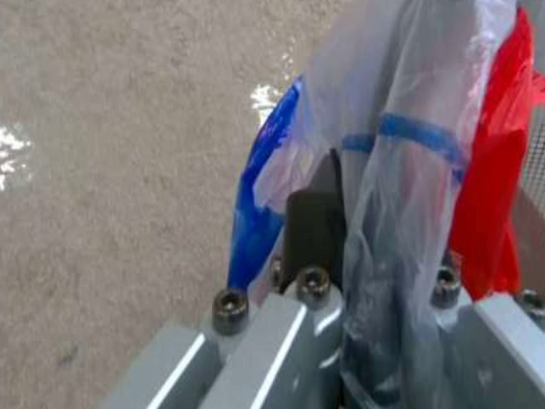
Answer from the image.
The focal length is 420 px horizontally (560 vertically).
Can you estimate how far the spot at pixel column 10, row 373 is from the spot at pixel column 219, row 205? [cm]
18cm
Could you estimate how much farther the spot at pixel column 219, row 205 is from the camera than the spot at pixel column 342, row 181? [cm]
27cm
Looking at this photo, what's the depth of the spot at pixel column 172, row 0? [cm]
41cm
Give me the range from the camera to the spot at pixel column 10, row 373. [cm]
33cm
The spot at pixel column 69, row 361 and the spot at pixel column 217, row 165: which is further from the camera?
The spot at pixel column 217, row 165
